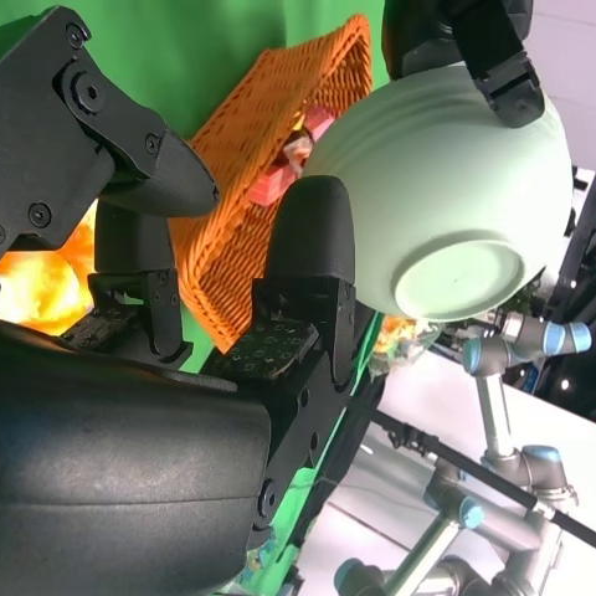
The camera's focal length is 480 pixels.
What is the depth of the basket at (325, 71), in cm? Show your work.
Actual size ≈ 24.1 cm
Opposite edges: (184, 301), (322, 37)
Size in pixels = √((322 - 184)² + (301 - 37)²) = 298 px
Distance = focal length · actual size / size in pixels = 480 · 24.1 / 298 = 38.8 cm
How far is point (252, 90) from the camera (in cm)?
40.2
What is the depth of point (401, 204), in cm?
31.9
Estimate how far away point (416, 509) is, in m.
1.639
